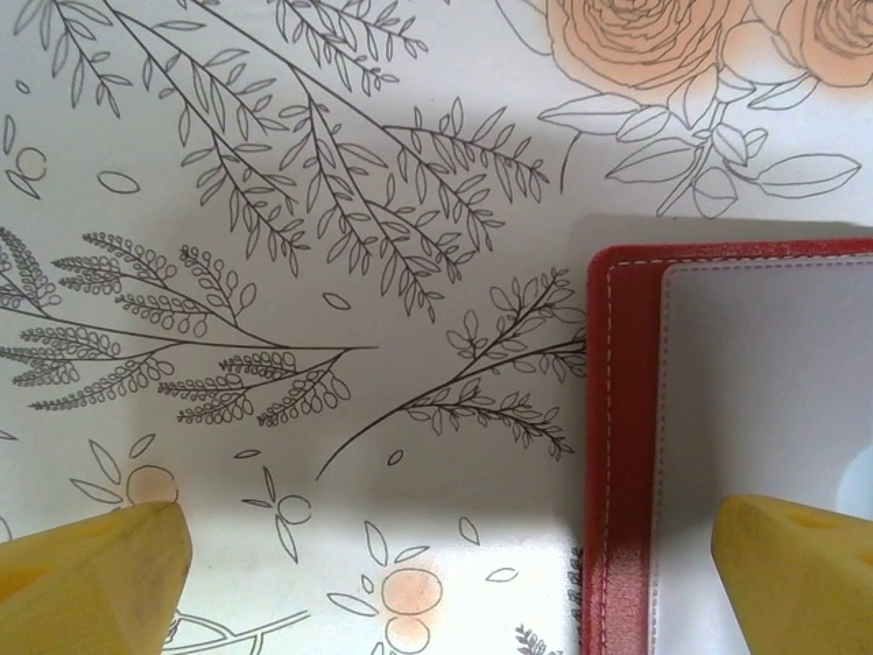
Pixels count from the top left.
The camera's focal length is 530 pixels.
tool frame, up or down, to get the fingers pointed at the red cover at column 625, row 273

Up

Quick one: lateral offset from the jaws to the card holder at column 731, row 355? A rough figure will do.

Right by 5 centimeters

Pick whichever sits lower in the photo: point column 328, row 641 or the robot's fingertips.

Point column 328, row 641

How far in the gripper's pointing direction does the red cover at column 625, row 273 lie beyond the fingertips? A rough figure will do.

~2 centimeters

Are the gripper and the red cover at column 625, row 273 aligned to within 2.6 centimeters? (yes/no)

No

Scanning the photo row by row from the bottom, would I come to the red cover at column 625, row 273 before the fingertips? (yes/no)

No

